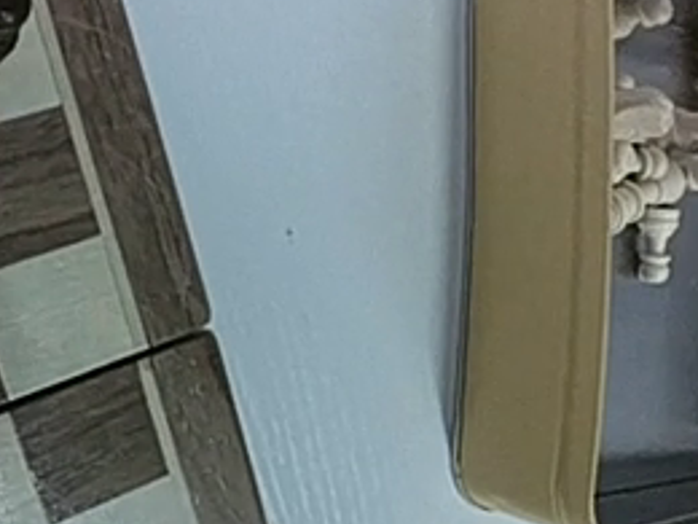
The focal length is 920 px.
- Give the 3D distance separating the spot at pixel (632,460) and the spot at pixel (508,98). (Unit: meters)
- Close to 0.153 m.
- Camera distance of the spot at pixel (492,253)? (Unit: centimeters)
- Approximately 27.8 cm.
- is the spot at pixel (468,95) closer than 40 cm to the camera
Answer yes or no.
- Yes
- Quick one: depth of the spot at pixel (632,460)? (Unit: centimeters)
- Roughly 33.9 cm.
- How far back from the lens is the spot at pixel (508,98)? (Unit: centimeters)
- The camera is 27.4 cm from the spot at pixel (508,98).
